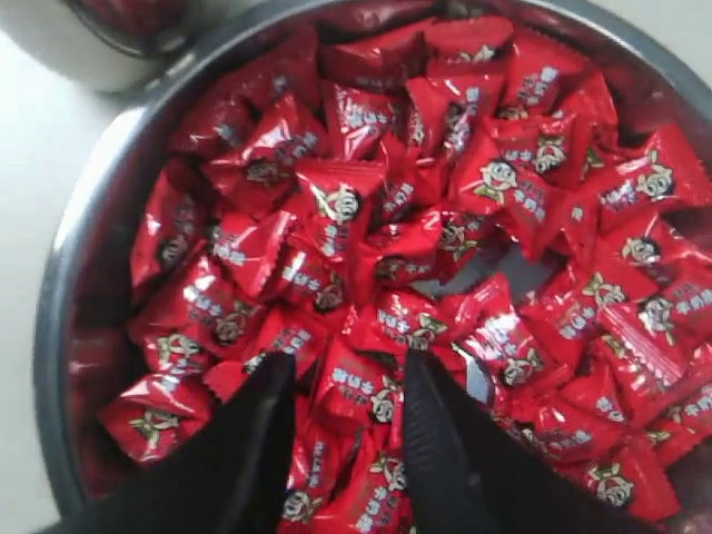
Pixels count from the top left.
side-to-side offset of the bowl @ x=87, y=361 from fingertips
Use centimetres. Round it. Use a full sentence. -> The off-center distance of the bowl @ x=87, y=361 from the gripper centerline is 8 cm to the left.
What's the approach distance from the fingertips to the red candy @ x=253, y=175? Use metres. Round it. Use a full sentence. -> The approach depth from the fingertips to the red candy @ x=253, y=175 is about 0.08 m.
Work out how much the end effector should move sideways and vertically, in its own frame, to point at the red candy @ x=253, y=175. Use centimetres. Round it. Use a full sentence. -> The in-plane displacement from the gripper axis to the red candy @ x=253, y=175 amounts to 3 cm to the left and 3 cm up.
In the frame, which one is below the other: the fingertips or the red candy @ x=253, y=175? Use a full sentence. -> The fingertips appear below the red candy @ x=253, y=175 in the frame.
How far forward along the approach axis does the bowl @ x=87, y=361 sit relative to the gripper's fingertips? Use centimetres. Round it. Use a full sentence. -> The forward offset of the bowl @ x=87, y=361 from the gripper's fingertips along the gripper's axis is 4 cm.
